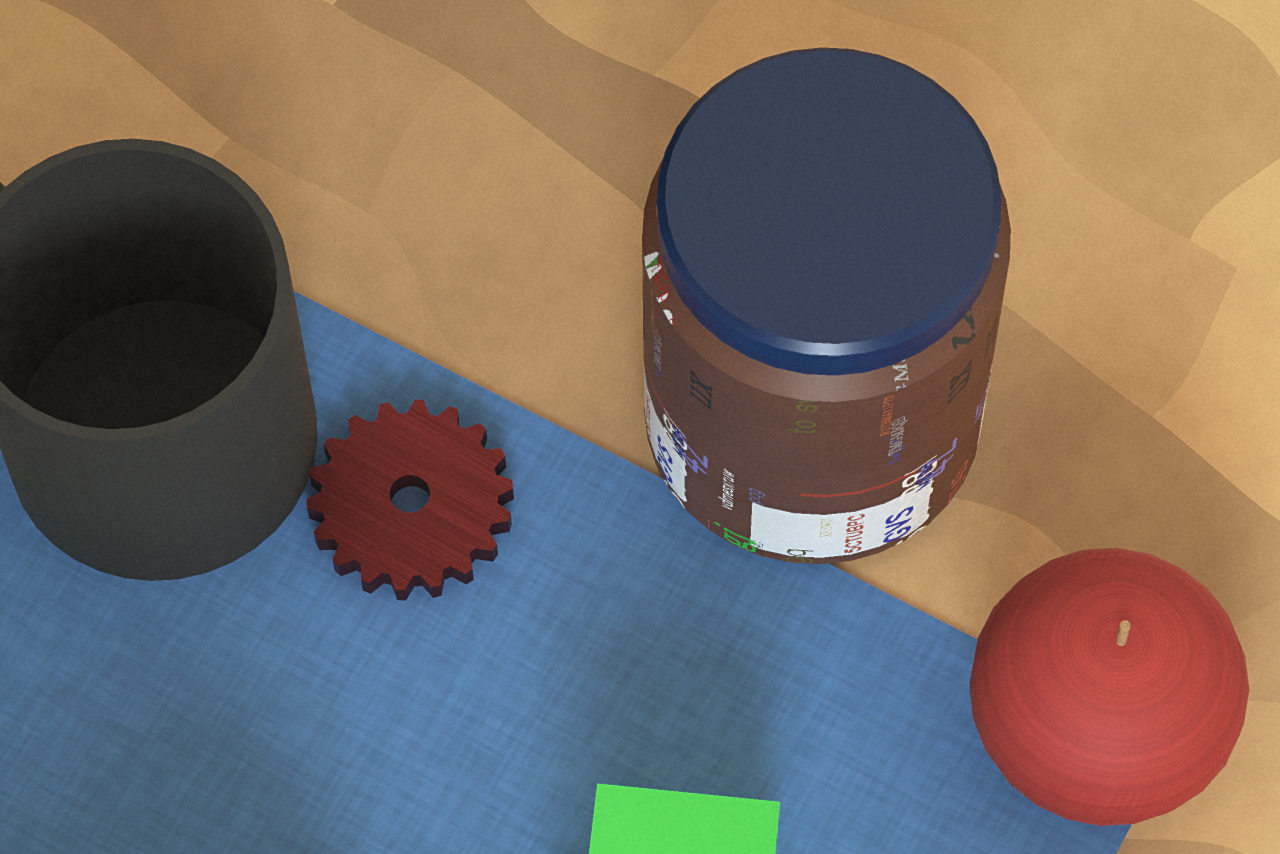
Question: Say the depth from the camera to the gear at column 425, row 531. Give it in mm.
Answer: 1082 millimeters.

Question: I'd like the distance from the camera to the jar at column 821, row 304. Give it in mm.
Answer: 976 millimeters.

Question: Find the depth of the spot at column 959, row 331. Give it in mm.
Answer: 992 millimeters.

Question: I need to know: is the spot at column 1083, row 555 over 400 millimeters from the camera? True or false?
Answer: True.

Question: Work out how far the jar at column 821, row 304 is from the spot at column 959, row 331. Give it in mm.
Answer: 37 millimeters.

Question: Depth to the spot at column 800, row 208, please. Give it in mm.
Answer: 986 millimeters.

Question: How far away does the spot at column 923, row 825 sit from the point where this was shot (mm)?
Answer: 1058 millimeters.

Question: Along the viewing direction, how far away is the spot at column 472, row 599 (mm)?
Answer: 1083 millimeters.

